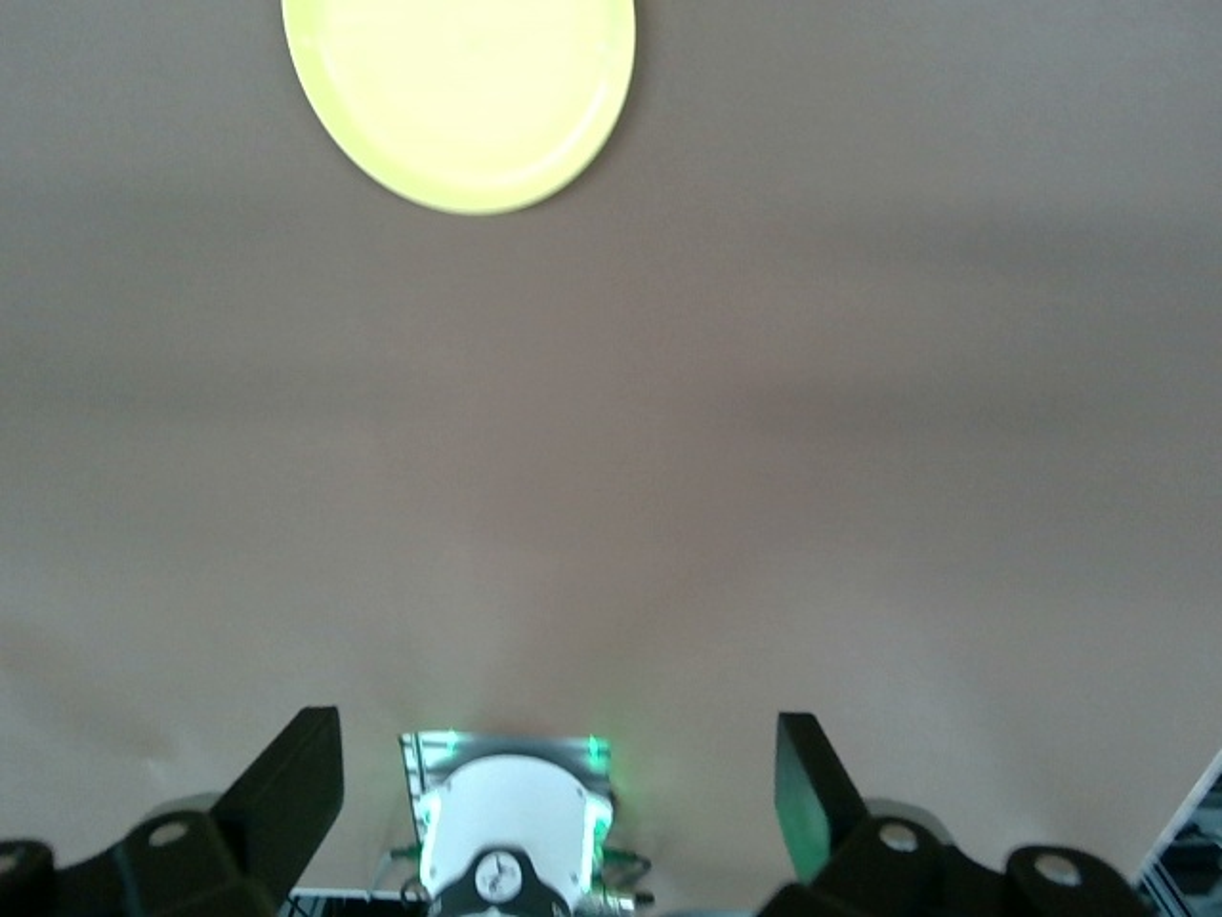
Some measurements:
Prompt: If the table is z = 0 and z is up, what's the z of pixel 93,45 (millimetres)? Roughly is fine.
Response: Approx. 0 millimeters

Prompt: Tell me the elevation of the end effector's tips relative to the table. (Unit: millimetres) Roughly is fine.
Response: Approx. 352 millimeters

